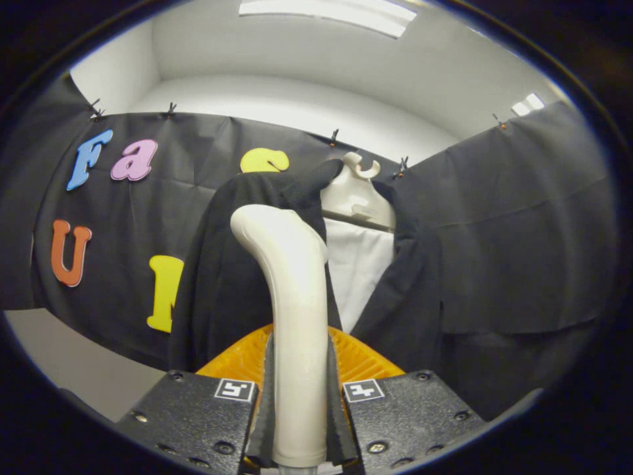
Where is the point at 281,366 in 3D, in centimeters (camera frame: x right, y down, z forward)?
(-1.7, 7.6, 8.8)

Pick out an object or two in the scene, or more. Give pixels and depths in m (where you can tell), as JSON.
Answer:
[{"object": "hanger", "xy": [355, 191]}, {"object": "dark jacket", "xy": [227, 277], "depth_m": 0.207}, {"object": "garment steamer", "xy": [291, 310], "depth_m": 0.108}]

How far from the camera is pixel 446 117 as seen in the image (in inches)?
57.26

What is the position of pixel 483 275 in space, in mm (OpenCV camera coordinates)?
(461, 115, 435)

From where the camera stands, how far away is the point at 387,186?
0.35 meters

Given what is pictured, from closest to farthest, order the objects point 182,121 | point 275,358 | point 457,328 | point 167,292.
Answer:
point 275,358
point 457,328
point 167,292
point 182,121

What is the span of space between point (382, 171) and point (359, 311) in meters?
0.89

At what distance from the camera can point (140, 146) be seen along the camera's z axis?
57.0 cm

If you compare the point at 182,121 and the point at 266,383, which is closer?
the point at 266,383

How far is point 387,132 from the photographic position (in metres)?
1.31

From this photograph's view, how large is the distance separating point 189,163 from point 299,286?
793 mm

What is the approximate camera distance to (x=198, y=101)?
87.4cm

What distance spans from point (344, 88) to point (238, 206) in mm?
1919

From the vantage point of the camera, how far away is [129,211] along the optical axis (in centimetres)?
53.7

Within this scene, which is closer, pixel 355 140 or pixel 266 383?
pixel 266 383

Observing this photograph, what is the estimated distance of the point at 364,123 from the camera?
124.5 centimetres

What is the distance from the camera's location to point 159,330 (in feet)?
1.66

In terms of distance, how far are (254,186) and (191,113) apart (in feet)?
2.84
